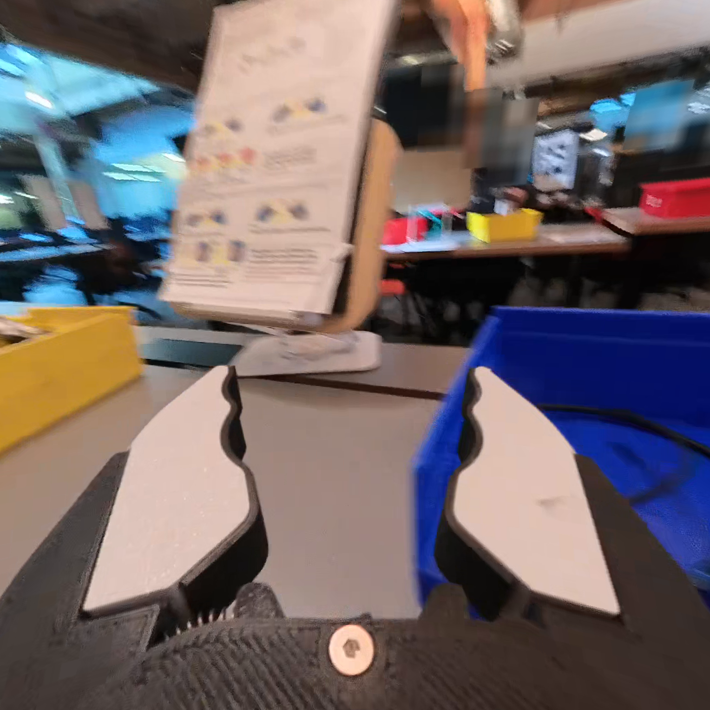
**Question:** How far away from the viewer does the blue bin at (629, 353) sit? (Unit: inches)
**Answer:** 13.7 inches.

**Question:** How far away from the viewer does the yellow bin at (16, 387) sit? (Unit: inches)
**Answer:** 15.8 inches.

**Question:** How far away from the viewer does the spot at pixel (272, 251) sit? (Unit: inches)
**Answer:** 18.3 inches.

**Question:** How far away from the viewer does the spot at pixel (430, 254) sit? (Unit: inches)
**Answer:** 61.6 inches.

